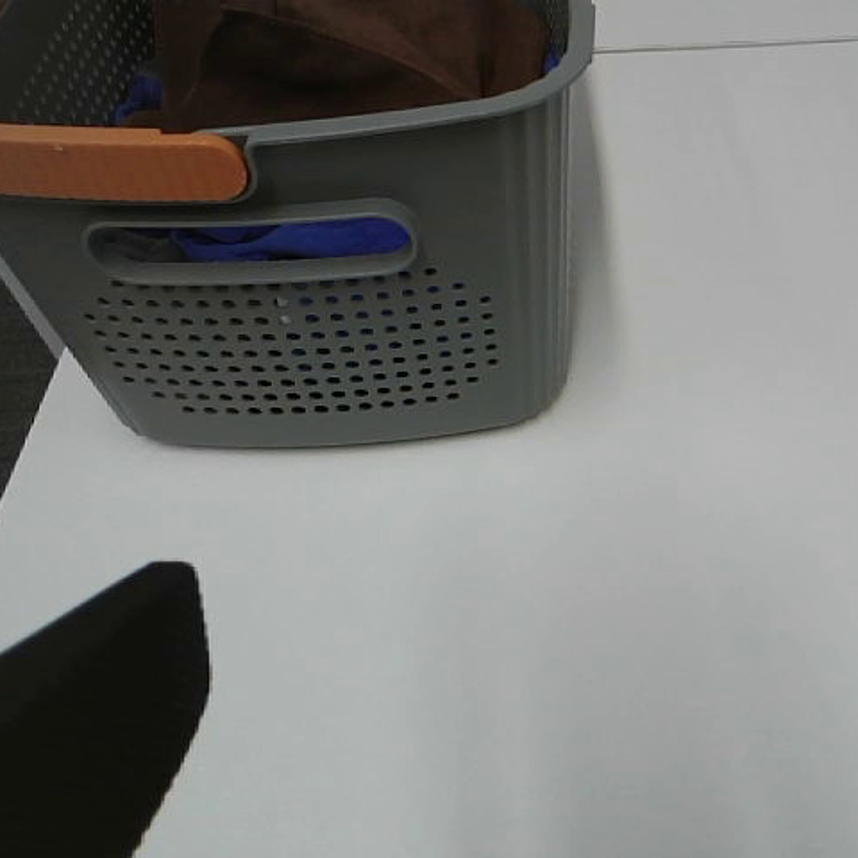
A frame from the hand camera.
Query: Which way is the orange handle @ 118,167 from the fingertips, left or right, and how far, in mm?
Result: Left 143 mm
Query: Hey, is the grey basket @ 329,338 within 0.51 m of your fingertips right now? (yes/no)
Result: Yes
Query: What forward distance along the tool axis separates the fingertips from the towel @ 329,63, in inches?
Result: 15.4 in
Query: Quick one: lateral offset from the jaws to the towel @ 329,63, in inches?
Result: Left 4.5 in
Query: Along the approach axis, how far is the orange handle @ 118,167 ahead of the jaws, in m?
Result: 0.202 m
